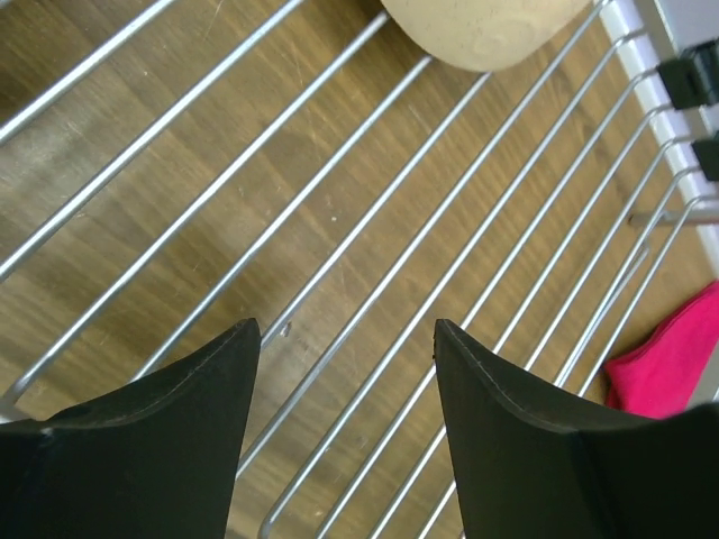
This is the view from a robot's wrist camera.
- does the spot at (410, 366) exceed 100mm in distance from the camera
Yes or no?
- yes
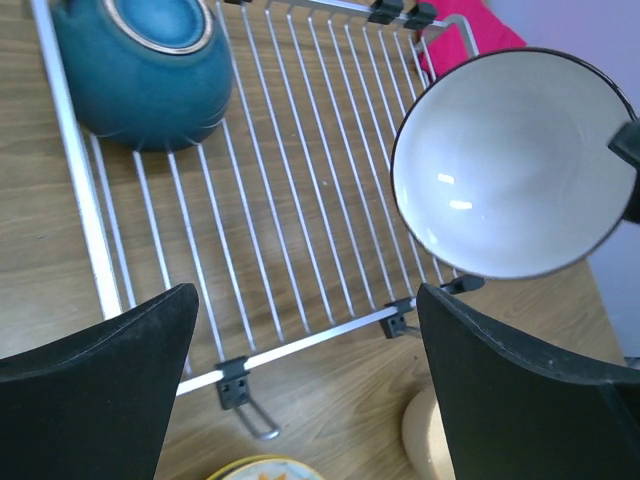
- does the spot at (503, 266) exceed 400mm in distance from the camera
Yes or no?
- no
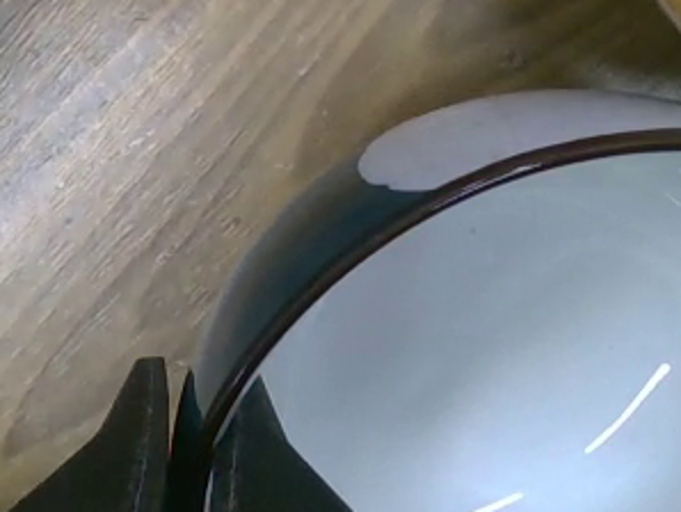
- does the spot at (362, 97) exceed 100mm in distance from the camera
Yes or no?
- yes
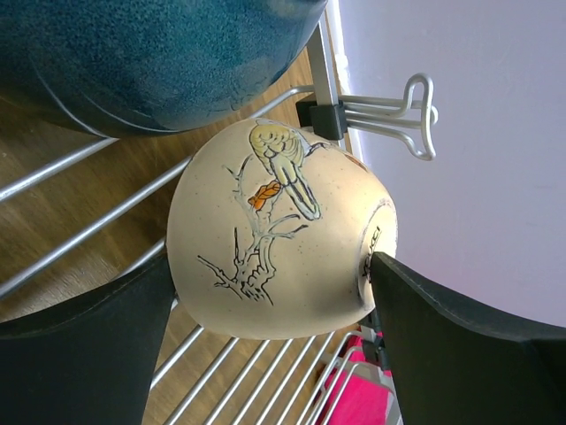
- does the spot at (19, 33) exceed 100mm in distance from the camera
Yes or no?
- no
